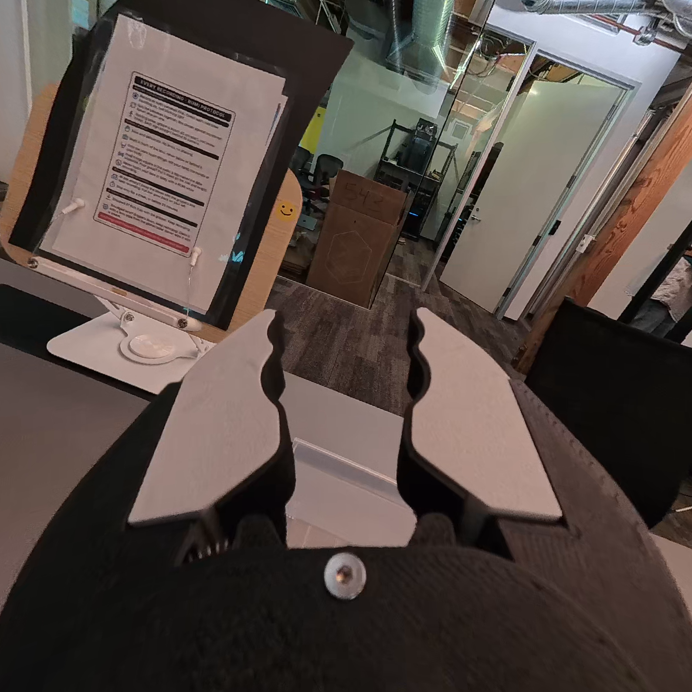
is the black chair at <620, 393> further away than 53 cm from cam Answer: Yes
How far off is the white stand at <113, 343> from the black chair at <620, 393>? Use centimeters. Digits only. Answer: 98.5
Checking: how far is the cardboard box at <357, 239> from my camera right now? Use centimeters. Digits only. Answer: 270.9
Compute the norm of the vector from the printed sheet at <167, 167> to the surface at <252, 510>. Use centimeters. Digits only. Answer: 46.4
